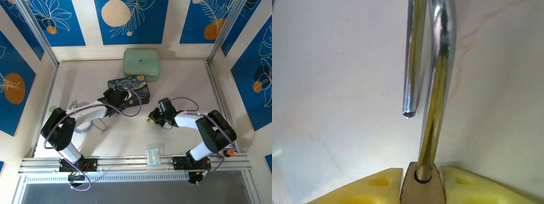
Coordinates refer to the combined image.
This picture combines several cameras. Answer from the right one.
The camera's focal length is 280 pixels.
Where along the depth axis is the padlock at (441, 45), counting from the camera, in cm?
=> 5.8 centimeters
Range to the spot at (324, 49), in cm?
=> 11.8 centimeters
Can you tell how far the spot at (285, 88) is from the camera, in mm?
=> 163 millimeters
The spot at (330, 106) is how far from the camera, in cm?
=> 13.3 centimeters
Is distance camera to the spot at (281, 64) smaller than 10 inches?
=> yes
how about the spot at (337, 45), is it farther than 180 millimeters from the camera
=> no
